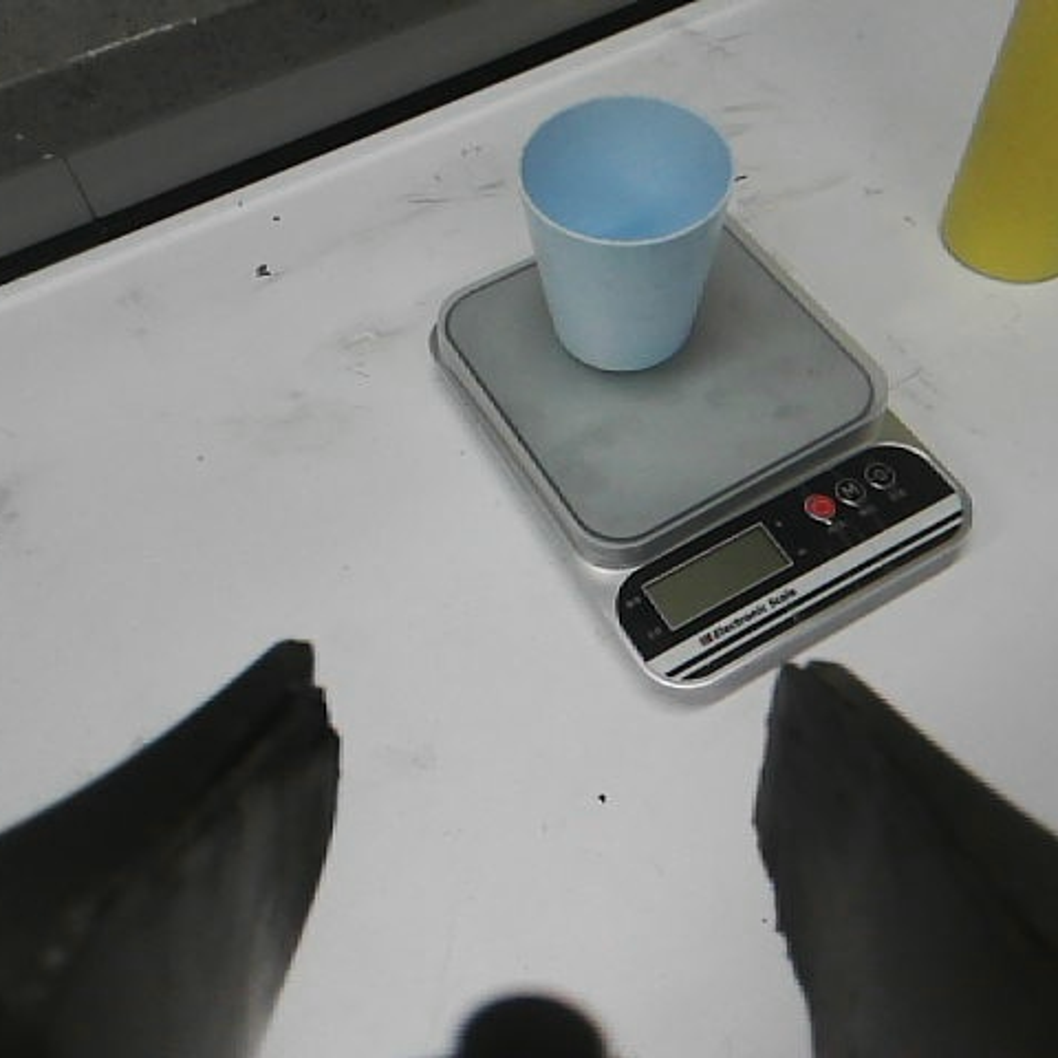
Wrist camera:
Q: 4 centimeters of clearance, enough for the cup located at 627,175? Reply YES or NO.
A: NO
